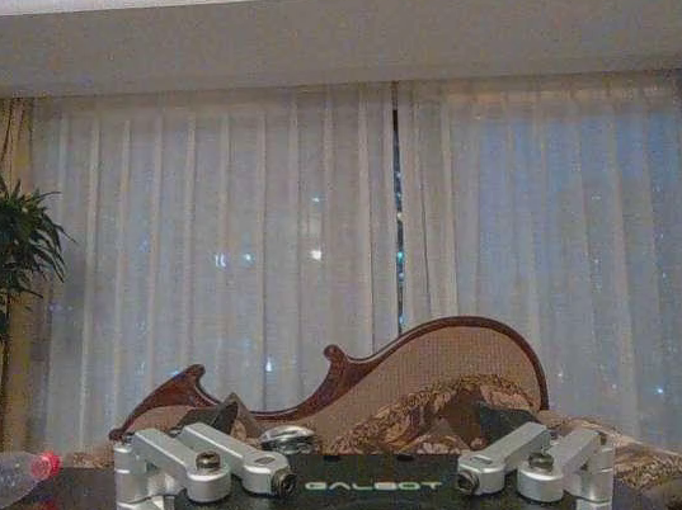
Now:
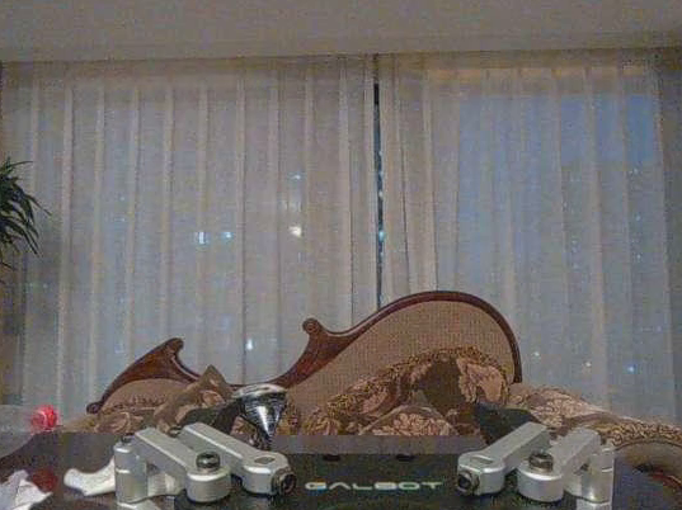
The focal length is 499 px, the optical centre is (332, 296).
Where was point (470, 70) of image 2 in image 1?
[488, 95]
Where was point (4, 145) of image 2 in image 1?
[34, 176]
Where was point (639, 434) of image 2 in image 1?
[677, 469]
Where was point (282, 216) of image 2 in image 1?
[302, 239]
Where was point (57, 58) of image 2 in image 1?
[85, 92]
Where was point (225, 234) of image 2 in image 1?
[246, 257]
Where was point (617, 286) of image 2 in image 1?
[645, 309]
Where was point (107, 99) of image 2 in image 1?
[132, 130]
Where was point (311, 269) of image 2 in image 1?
[332, 294]
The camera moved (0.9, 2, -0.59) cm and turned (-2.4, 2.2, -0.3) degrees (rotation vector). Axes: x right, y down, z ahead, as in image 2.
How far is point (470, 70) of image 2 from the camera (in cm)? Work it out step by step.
Match in image 1: (488, 95)
Lens distortion: small
With the camera's turn undone = (488, 95) rotated by (2.4, -2.2, 0.3) degrees = (471, 74)
Disparity in y = 74 − 70 = 4 px, too small to triangulate
Depth by eye ≈ 271.2 cm
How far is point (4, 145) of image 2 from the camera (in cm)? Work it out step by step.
Match in image 1: (34, 176)
Lens distortion: small
With the camera's turn undone = (34, 176) rotated by (2.4, -2.2, 0.3) degrees = (5, 149)
Disparity in y = 149 − 145 = 4 px, too small to triangulate
Depth by eye ≈ 273.6 cm
